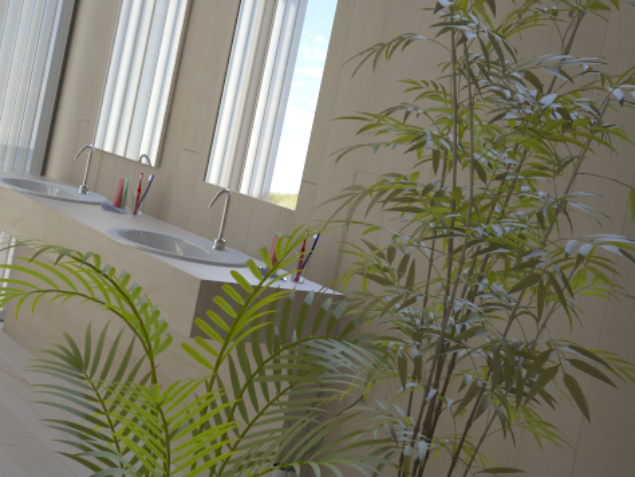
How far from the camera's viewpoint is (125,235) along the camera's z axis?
4.18 m

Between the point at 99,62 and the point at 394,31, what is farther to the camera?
the point at 99,62

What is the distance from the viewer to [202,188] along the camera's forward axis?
4.60 m

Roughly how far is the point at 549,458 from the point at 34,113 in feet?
11.3

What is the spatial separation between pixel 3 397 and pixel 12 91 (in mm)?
1663

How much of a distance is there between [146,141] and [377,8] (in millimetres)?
1512

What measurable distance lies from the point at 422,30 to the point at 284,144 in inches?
30.2

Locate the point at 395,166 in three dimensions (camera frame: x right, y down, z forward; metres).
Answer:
(0.24, -0.22, 3.67)

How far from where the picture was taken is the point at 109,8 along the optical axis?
5499mm

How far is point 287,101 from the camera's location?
419 centimetres

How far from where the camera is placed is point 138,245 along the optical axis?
3.85m

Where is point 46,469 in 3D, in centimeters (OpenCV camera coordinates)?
(-89, 76, 393)

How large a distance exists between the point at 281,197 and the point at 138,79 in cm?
128

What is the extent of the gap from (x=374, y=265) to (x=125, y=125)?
2.68 metres

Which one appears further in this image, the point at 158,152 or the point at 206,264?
the point at 158,152

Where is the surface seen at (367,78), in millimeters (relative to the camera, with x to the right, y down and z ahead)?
(162, -518, 3825)

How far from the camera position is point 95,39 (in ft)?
18.3

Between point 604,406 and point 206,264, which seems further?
point 206,264

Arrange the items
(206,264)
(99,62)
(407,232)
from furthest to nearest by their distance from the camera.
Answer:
(99,62) → (206,264) → (407,232)

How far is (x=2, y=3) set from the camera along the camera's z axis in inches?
216

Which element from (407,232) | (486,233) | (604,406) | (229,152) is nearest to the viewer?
(486,233)

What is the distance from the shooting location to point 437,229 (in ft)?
8.80

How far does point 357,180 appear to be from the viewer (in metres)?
3.81
